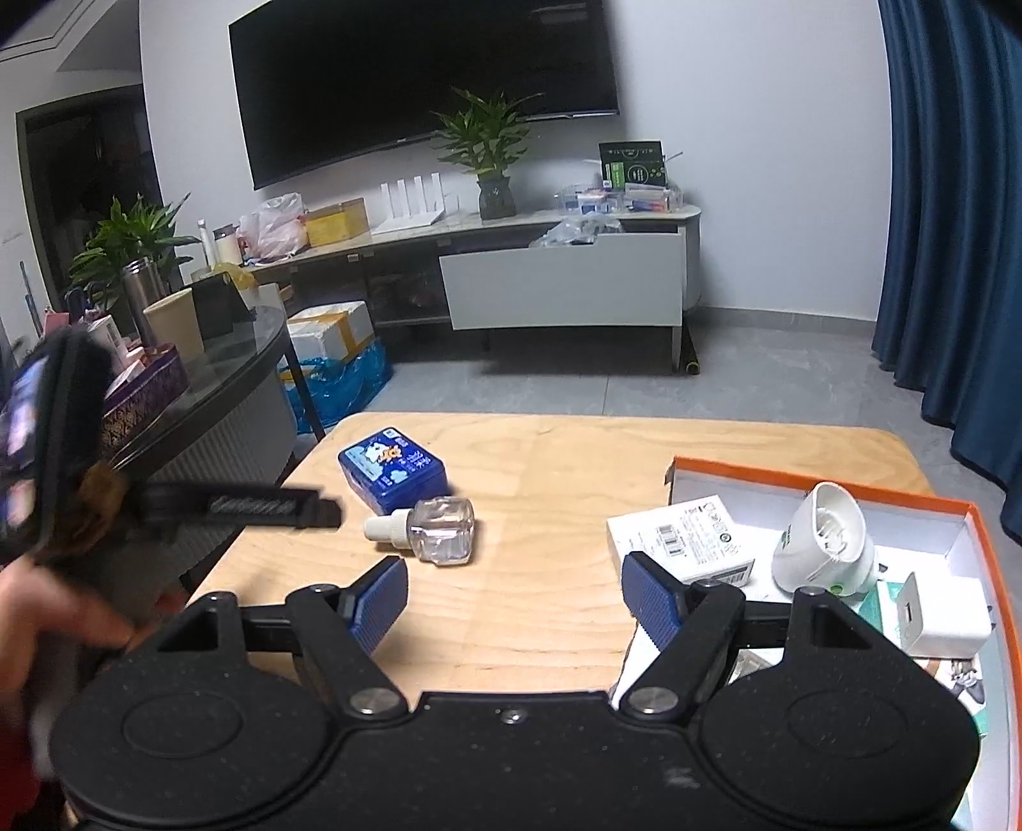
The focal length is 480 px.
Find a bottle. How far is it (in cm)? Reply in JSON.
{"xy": [438, 529], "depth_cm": 30.2}
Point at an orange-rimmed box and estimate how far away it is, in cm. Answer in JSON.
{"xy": [917, 532], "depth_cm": 23.0}
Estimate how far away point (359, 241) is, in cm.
131.9
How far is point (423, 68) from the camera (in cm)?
111.5
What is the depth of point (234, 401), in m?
0.51
